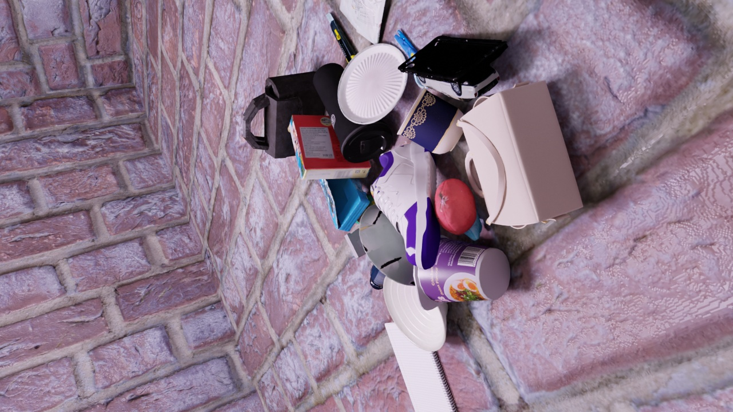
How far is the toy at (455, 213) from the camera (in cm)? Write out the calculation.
Opposite edges: (453, 178), (471, 239)
Physical size ≈ 10.2 cm
Size in the image = √((471 - 453)² + (239 - 178)²) = 64 px
Focal length ≈ 530 px
Distance = focal length · physical size / size in the image = 530 · 10.2 / 64 = 84.5 cm
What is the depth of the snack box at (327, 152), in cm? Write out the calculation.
Opposite edges: (296, 161), (369, 161)
Physical size ≈ 15.2 cm
Size in the image = 369 - 296 = 73 px
Distance = focal length · physical size / size in the image = 530 · 15.2 / 73 = 110.4 cm
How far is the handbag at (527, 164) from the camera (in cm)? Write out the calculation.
Opposite edges: (495, 92), (535, 223)
Physical size ≈ 19.6 cm
Size in the image = √((535 - 495)² + (223 - 92)²) = 137 px
Distance = focal length · physical size / size in the image = 530 · 19.6 / 137 = 75.8 cm
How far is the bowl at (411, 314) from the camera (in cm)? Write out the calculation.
Opposite edges: (383, 295), (446, 331)
Physical size ≈ 14.3 cm
Size in the image = √((446 - 383)² + (331 - 295)²) = 73 px
Distance = focal length · physical size / size in the image = 530 · 14.3 / 73 = 103.8 cm
